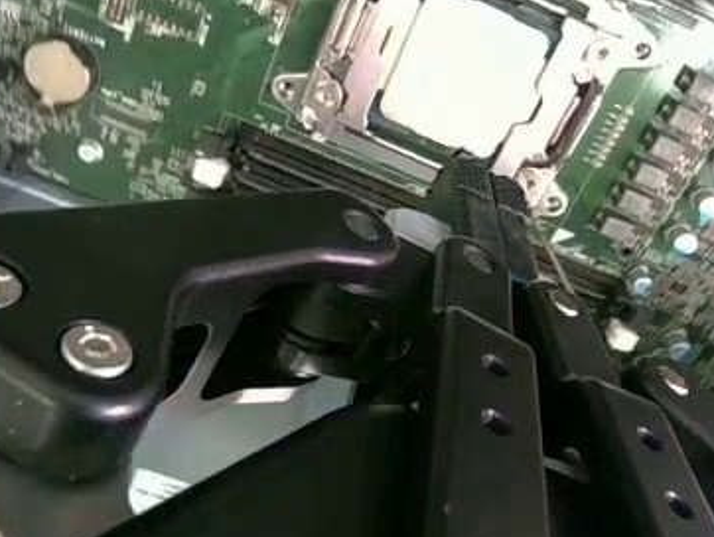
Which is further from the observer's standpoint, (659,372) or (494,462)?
(659,372)

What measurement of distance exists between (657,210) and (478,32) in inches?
3.40

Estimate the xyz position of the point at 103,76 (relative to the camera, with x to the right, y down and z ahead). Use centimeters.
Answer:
(-7.9, -6.0, 25.0)

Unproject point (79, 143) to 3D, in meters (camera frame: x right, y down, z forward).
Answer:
(-0.090, -0.041, 0.262)

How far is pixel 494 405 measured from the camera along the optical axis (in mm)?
84

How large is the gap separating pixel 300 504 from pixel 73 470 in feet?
0.07

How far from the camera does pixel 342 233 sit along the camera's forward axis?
10.8 cm

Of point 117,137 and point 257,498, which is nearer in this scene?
point 257,498

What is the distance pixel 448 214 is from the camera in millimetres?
143

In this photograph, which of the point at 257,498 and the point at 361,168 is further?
the point at 361,168

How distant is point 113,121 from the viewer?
0.26 m

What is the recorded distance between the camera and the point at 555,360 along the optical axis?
0.11 meters

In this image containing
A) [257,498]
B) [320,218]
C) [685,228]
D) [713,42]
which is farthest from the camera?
[685,228]

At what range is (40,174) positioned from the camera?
10.62 inches

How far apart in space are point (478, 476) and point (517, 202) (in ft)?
0.29

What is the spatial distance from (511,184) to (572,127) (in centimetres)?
9.0

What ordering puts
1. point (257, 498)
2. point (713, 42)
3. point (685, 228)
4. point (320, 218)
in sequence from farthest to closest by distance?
point (685, 228) → point (713, 42) → point (320, 218) → point (257, 498)

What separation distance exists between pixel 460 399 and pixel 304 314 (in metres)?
0.03

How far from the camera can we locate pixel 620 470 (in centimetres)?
8.4

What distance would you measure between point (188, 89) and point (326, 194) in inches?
5.92

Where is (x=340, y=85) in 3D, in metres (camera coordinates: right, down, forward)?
(-0.005, -0.055, 0.238)

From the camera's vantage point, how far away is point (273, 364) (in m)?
0.11

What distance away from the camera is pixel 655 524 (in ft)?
0.25
